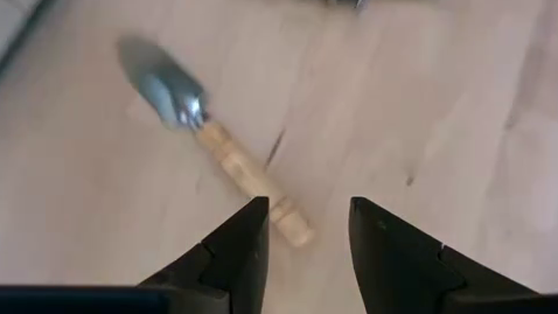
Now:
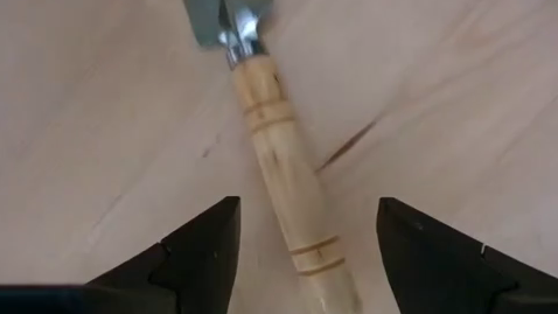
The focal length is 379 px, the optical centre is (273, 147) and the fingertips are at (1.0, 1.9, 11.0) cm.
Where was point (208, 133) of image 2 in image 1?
[194, 174]
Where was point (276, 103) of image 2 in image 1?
[227, 142]
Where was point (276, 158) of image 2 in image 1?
[238, 169]
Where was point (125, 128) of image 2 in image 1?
[142, 190]
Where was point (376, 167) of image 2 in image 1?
[295, 156]
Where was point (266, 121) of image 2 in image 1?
[226, 153]
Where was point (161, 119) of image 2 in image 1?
[162, 177]
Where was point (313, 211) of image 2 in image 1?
[270, 187]
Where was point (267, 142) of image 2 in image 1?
[231, 163]
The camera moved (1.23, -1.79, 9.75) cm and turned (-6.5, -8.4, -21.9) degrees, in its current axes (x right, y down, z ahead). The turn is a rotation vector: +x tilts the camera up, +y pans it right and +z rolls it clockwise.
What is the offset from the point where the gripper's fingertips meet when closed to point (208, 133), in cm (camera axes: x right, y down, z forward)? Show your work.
Match in image 1: (194, 174)
Lens distortion: small
Corrected for the turn = (194, 174) rotated by (6.5, 8.4, 21.9) degrees = (253, 111)
Shift in x = 253 - 208 = 45 px
Pixels from centre = 253 - 273 = -20 px
Depth = (focal length * move right - pixels from centre * move ahead) / shift = (379 * 1.23 - (-20) * 9.75) / 45 = (466.17 - (-195)) / 45 = 661.17 / 45 = 14.7 cm
Right of the camera = (x - centre x) * depth / focal length = (208 - 273) * 14.7 / 379 = -2.5 cm
Down from the camera = (y - centre y) * depth / focal length = (133 - 147) * 14.7 / 379 = -0.5 cm
Offset = (right, down, depth) - fingertips = (-2.5, -0.5, 14.7) - (1.0, 1.9, 11.0) = (-3.5, -2.4, 3.7) cm
If I closed now, would that point be between the fingertips? no
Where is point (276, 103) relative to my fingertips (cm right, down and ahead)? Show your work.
Match in image 1: (227, 142)
Lens distortion: small
Corrected for the turn = (227, 142) rotated by (6.5, 8.4, 21.9) degrees = (295, 93)
Shift in x = 295 - 276 = 19 px
Pixels from centre = 295 - 273 = 22 px
Depth = (focal length * move right - pixels from centre * move ahead) / shift = (379 * 1.23 - 22 * 9.75) / 19 = (466.17 - 214.5) / 19 = 251.67 / 19 = 13.2 cm
Right of the camera = (x - centre x) * depth / focal length = (276 - 273) * 13.2 / 379 = 0.1 cm
Down from the camera = (y - centre y) * depth / focal length = (103 - 147) * 13.2 / 379 = -1.5 cm
Offset = (right, down, depth) - fingertips = (0.1, -1.5, 13.2) - (1.0, 1.9, 11.0) = (-0.9, -3.4, 2.2) cm
If I closed now, would that point be between the fingertips? no
